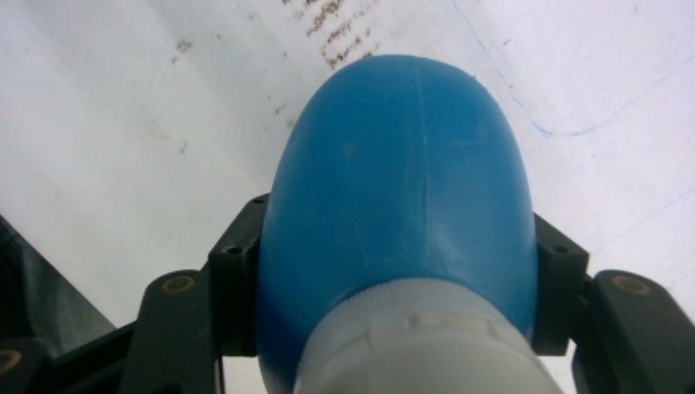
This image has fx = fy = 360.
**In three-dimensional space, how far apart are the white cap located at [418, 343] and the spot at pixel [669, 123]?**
approx. 25.8 cm

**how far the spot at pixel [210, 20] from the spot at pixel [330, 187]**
approx. 17.7 cm

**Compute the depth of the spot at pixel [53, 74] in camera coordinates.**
approx. 20.8 cm

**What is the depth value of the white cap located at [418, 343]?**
approx. 5.3 cm

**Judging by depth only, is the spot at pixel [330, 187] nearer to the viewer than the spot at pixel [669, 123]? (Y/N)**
Y

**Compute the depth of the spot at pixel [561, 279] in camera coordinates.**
approx. 8.1 cm

